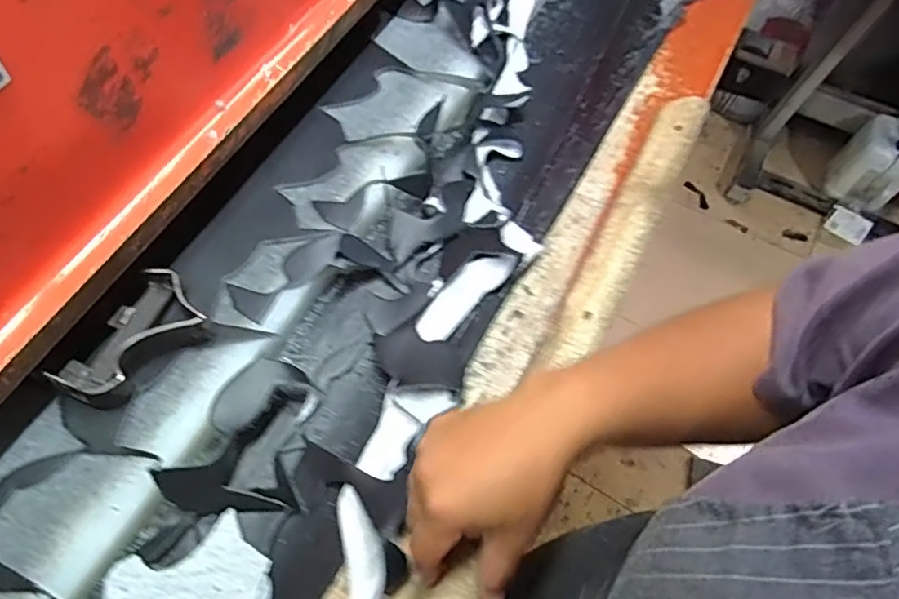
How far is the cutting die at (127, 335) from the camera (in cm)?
45.0
